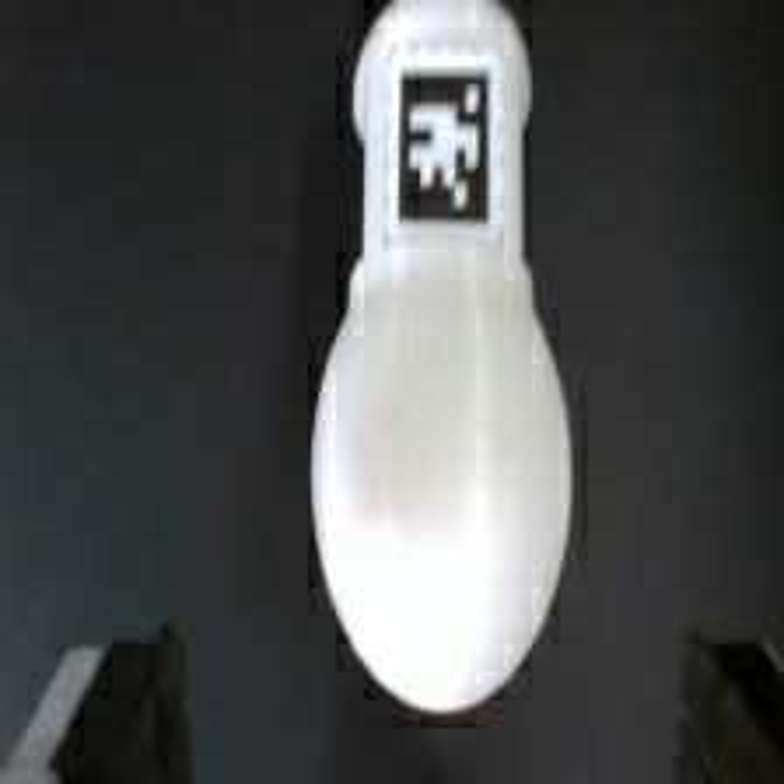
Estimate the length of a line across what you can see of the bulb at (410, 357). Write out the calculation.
Real size ≈ 4.5 cm
Edge pixels: (330, 357), (551, 357)
Size in pixels = 551 − 330 = 221 px
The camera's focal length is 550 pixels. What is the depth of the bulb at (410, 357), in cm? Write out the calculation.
Distance from the camera = focal length × real size ÷ size in pixels = 550 × 4.5 ÷ 221 = 11.2 cm
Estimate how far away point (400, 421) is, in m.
0.11
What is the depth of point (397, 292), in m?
0.11
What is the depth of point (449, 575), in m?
0.10
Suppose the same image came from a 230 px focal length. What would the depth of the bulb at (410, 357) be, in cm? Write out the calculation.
Distance from the camera = focal length × real size ÷ size in pixels = 230 × 4.5 ÷ 221 = 4.7 cm
